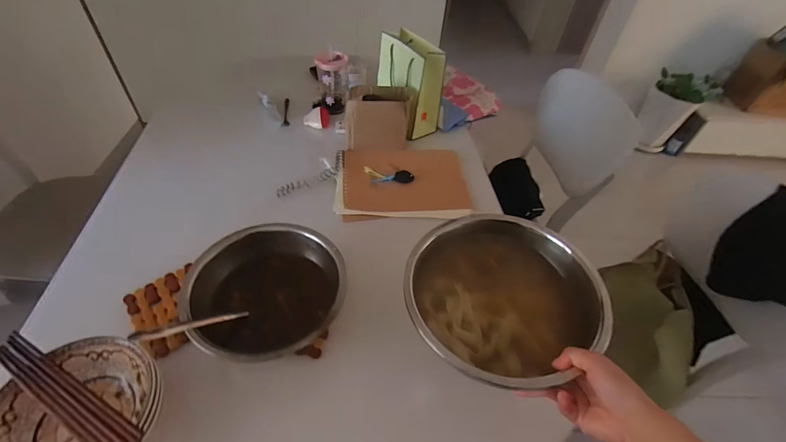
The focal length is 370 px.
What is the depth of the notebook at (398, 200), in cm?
85.3
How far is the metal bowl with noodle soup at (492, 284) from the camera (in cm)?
49.7
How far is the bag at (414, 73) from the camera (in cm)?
97.5
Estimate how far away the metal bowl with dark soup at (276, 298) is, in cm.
57.7
